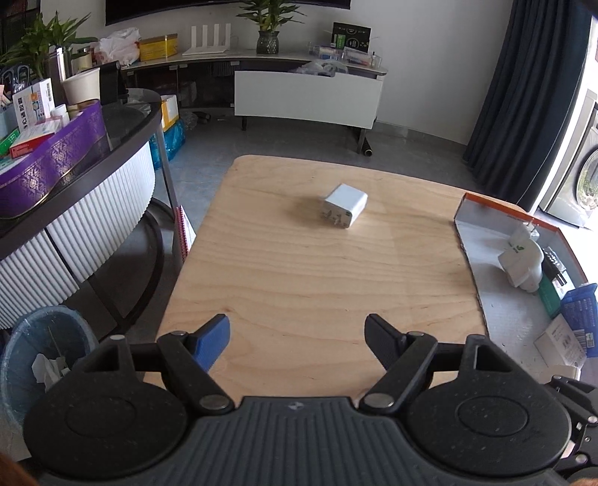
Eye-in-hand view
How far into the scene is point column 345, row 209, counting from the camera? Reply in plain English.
It's 305 mm away.
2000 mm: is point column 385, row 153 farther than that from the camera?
no
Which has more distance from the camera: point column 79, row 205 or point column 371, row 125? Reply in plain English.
My answer is point column 371, row 125.
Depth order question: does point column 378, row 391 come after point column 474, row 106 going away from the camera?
no
